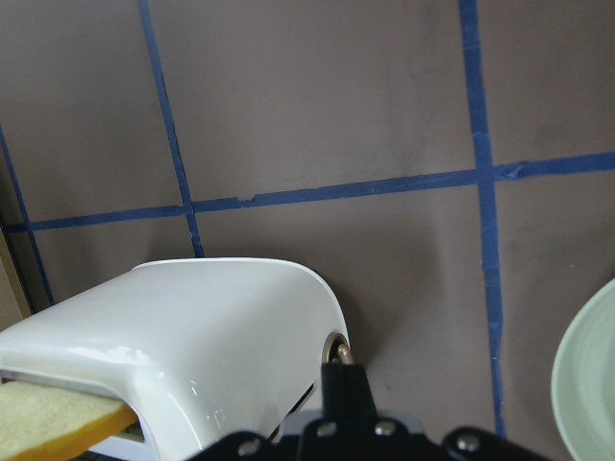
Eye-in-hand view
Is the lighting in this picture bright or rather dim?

Rather dim

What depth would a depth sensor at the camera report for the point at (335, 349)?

Around 0.312 m.

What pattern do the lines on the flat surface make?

A blue grid

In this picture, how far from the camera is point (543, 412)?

The depth is 0.306 m.

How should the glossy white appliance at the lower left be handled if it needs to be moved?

Make sure it is unplugged and cool, then lift it from both sides, keeping it upright.

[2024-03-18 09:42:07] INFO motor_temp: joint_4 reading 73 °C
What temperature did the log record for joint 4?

73 °C

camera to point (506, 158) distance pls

Point (506, 158) sits about 0.274 m away.

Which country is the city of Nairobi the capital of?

Nairobi is the capital of Kenya.

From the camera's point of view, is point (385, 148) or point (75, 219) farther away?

Farther: point (75, 219)

